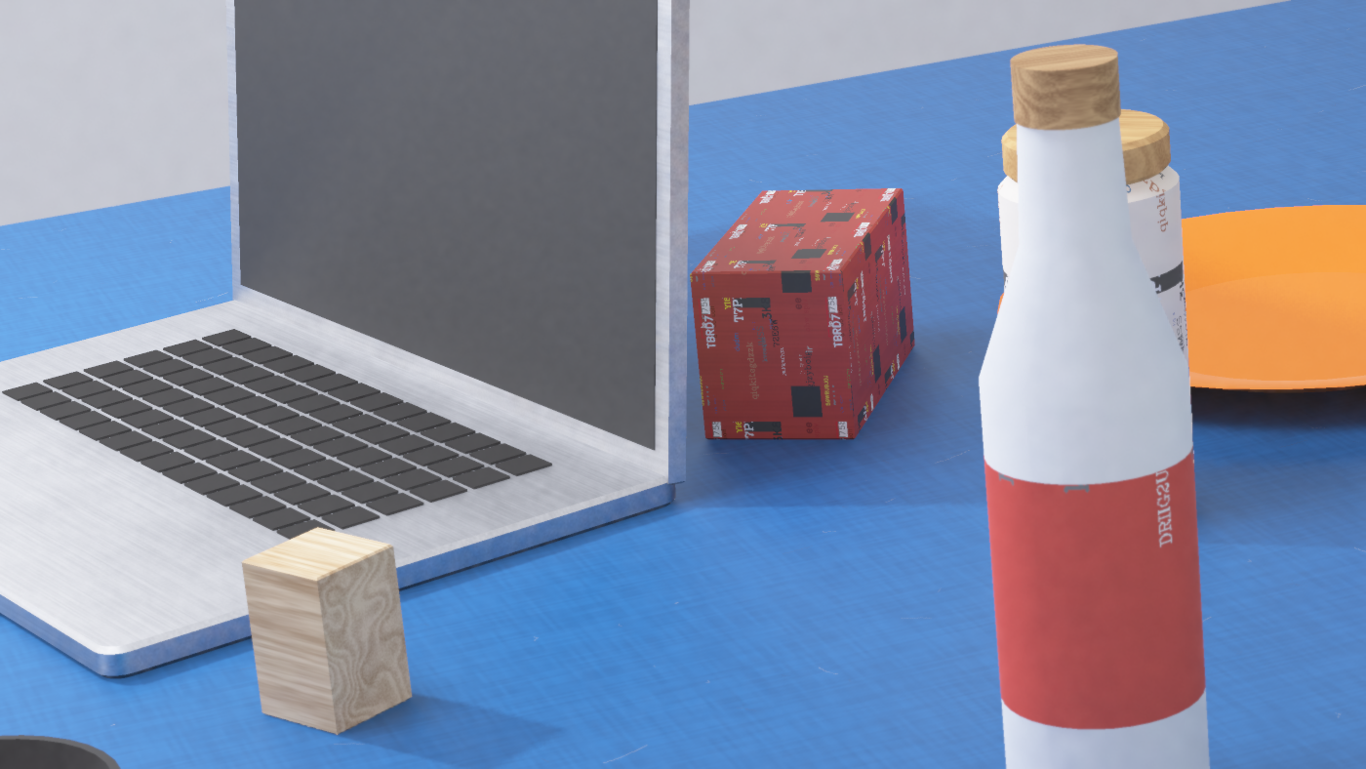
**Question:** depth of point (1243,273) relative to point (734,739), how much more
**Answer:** Approximately 0.41 m.

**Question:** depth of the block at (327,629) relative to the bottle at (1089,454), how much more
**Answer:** Approximately 0.17 m.

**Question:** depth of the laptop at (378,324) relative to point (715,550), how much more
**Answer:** Approximately 0.22 m.

